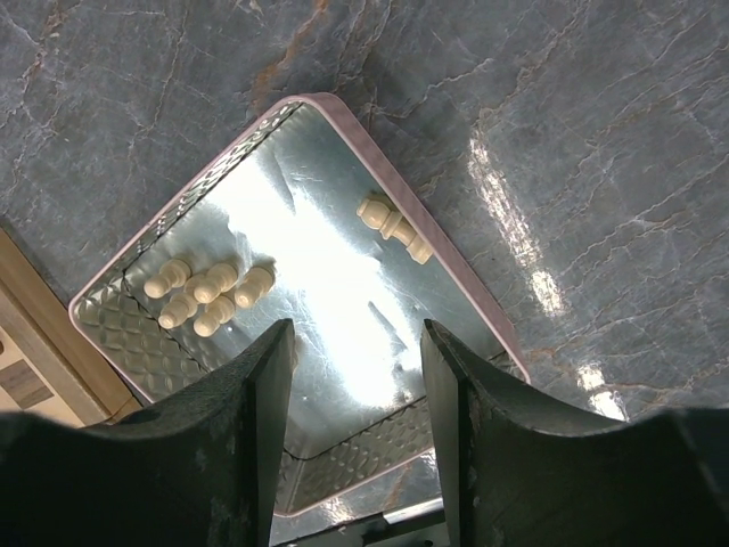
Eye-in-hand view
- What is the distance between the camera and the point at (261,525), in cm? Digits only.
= 9.7
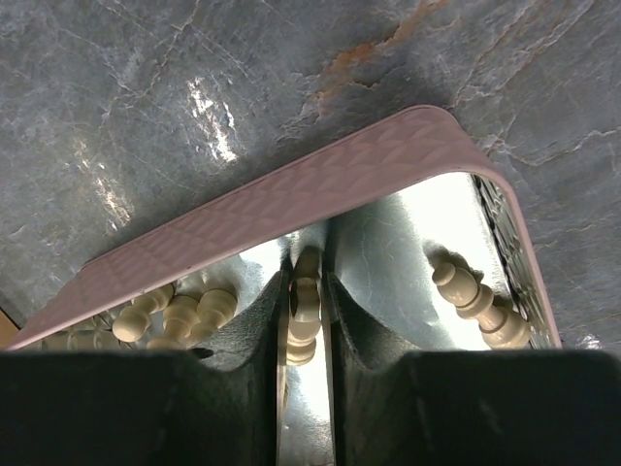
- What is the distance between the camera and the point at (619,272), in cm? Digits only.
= 14.3
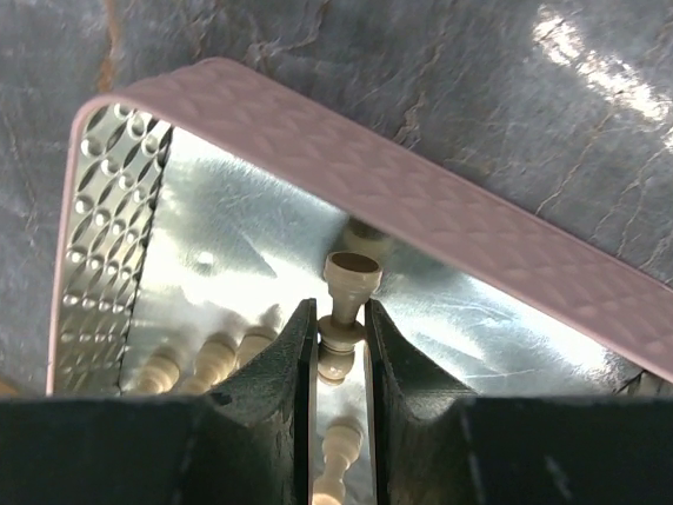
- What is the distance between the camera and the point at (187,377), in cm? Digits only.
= 20.3
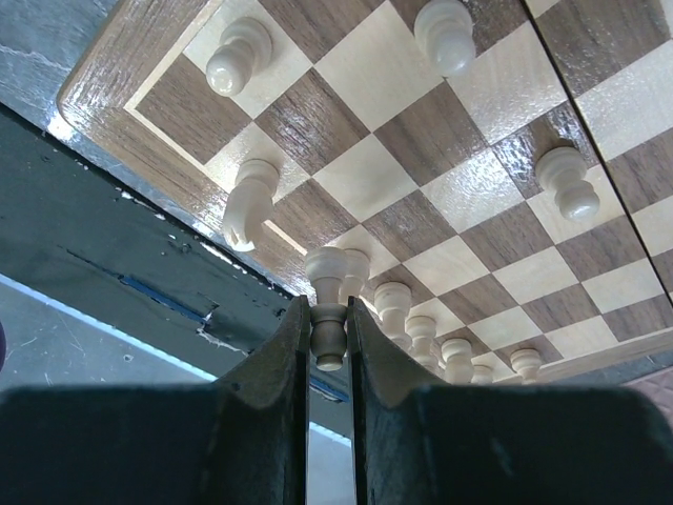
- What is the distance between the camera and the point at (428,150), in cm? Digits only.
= 15.0
